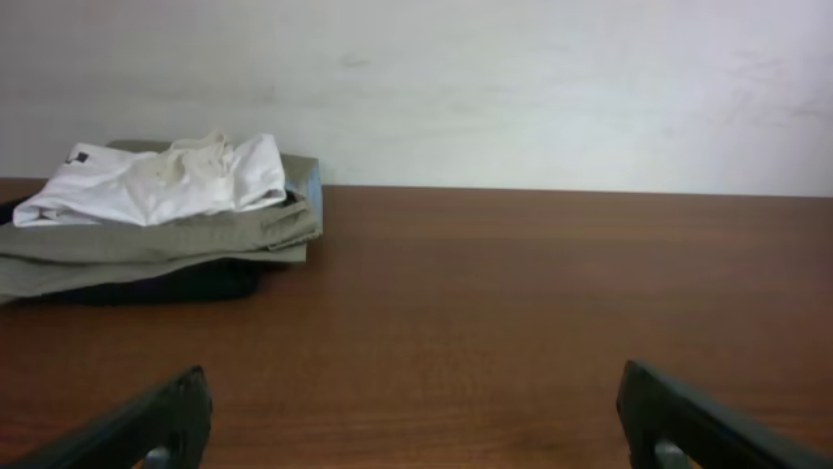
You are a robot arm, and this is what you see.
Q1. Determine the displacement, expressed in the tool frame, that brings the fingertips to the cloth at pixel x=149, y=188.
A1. 26.5 centimeters to the left, then 6.8 centimeters down, then 32.0 centimeters forward

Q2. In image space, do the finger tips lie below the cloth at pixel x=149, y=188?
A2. yes

